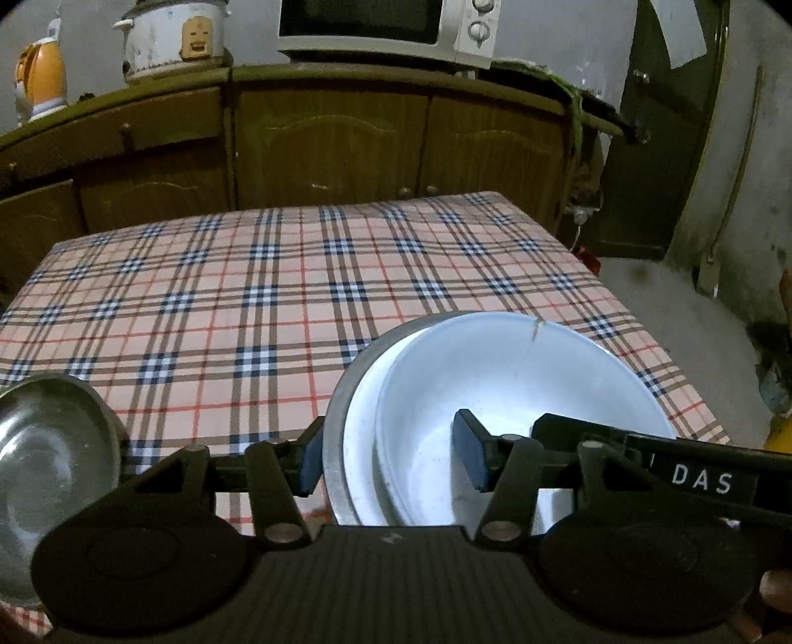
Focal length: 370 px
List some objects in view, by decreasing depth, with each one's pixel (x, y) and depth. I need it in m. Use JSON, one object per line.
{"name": "dark green door", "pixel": [646, 186], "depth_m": 1.452}
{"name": "brown wooden cabinet", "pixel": [518, 153], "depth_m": 0.718}
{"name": "brown wooden cabinet", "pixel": [295, 146], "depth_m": 0.629}
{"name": "brown wooden cabinet", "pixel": [186, 180], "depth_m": 0.617}
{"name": "stainless steel bowl", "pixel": [342, 505], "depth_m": 0.097}

